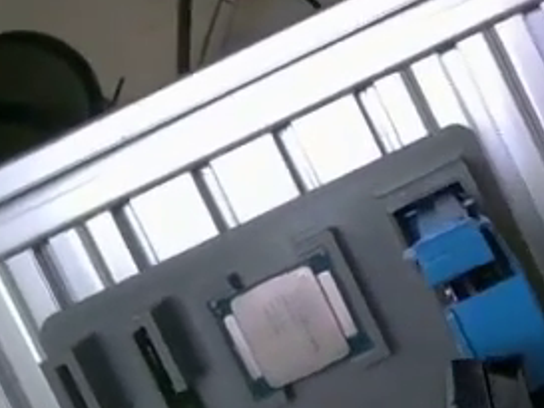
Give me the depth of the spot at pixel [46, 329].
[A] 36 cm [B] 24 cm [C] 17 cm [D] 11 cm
[A]
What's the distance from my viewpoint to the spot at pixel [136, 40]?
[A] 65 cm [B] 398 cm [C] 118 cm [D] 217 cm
[C]
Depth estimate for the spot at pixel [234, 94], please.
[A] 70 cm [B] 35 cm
[B]
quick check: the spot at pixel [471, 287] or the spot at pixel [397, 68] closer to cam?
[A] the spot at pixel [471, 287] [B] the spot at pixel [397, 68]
[A]
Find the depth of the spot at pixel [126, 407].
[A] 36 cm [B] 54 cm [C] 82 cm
[A]
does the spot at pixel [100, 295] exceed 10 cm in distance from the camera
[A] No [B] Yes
[B]
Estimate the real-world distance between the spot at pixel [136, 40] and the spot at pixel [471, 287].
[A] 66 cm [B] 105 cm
[B]
